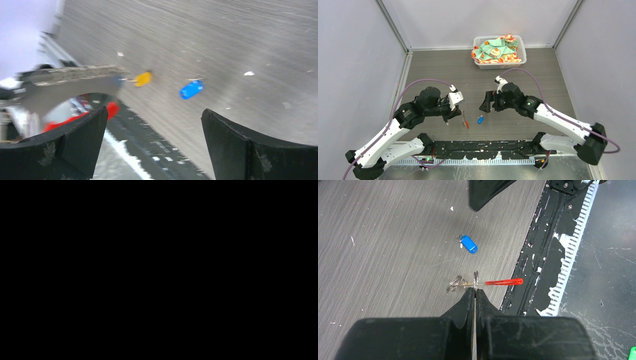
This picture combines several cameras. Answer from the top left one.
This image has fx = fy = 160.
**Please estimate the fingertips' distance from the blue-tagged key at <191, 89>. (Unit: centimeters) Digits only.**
15.9

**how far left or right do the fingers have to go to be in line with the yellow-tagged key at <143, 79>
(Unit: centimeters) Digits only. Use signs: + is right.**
-2.5

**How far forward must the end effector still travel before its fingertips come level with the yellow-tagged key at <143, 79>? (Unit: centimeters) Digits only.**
15.5

